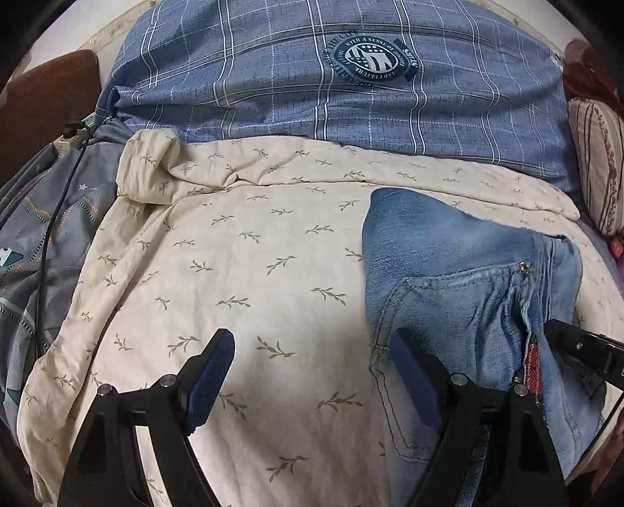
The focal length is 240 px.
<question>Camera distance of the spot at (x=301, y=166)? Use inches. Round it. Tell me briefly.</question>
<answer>Relative to the camera, the spot at (x=301, y=166) sits at a depth of 12 inches.</answer>
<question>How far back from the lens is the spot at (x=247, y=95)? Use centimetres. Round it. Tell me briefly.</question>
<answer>The distance between the lens and the spot at (x=247, y=95) is 28 centimetres.</answer>
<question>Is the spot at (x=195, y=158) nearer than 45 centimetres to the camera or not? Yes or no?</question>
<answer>yes</answer>
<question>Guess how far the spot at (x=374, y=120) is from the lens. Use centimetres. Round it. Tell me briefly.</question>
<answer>The spot at (x=374, y=120) has a depth from the camera of 31 centimetres.</answer>
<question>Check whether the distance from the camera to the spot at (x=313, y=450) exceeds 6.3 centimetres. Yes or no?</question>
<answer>yes</answer>
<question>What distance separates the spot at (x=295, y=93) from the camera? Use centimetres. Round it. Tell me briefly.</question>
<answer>Seen from the camera, the spot at (x=295, y=93) lies at a depth of 29 centimetres.</answer>
